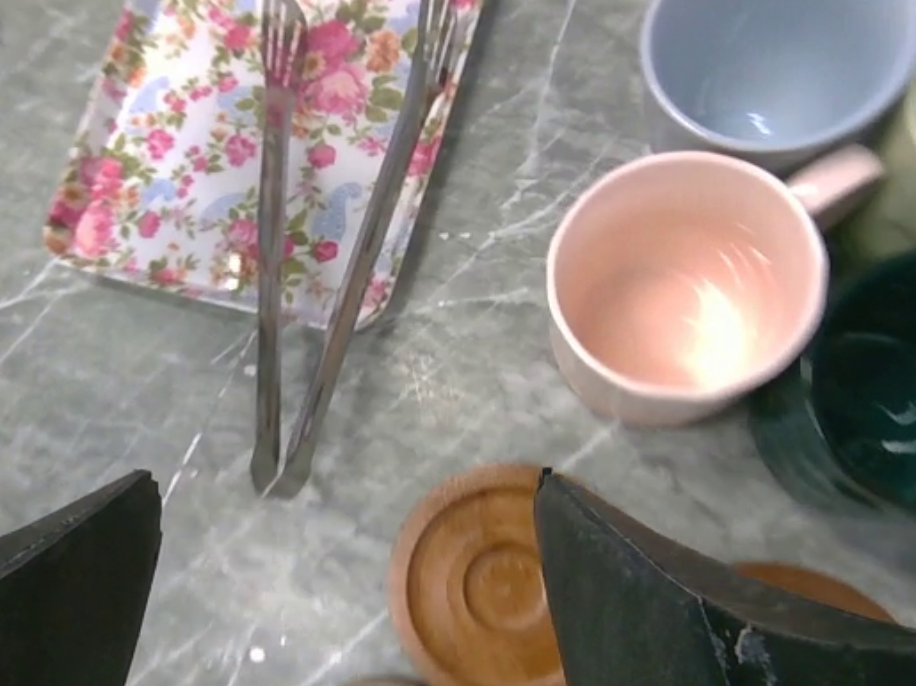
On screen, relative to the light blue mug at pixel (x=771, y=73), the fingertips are lower.
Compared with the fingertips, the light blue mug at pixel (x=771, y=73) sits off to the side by 16.8 centimetres right.
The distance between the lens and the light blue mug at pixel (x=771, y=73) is 28.4 centimetres.
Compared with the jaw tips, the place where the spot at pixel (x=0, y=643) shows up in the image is lower.
